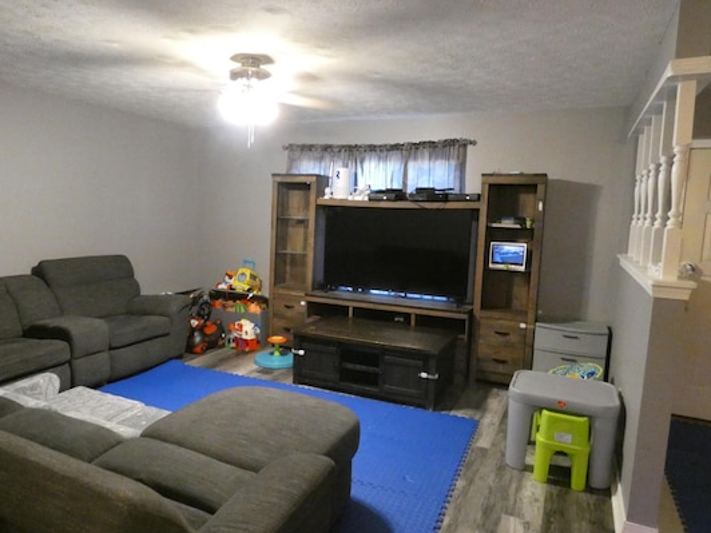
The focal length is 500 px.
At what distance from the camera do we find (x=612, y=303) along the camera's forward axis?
4165 millimetres

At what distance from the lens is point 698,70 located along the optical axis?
80.9 inches

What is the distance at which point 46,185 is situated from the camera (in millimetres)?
4201

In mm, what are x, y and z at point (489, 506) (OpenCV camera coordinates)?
(666, 1198, 2492)

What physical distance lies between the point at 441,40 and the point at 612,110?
2270 millimetres

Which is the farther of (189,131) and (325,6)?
(189,131)

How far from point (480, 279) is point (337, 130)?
217 centimetres

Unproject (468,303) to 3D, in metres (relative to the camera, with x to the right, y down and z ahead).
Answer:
(0.99, 0.33, 4.42)

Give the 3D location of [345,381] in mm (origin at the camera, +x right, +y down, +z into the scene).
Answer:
(-82, 913, 3926)

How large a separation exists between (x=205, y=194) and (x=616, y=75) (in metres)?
4.39

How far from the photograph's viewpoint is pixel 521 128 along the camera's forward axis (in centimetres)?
448

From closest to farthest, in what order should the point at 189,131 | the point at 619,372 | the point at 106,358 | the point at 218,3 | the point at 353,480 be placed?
the point at 218,3
the point at 353,480
the point at 619,372
the point at 106,358
the point at 189,131

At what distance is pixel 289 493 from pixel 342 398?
7.48 feet

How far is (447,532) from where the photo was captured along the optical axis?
2.28 m

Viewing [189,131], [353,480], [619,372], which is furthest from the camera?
[189,131]

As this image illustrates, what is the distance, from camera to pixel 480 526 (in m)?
2.33

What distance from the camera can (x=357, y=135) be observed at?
5067 mm

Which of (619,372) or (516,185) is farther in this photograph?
(516,185)

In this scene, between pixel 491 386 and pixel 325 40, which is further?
pixel 491 386

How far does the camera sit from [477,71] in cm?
325

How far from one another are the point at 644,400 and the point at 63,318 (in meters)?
3.89

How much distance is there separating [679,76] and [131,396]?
12.4ft

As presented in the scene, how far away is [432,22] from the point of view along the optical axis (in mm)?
2406
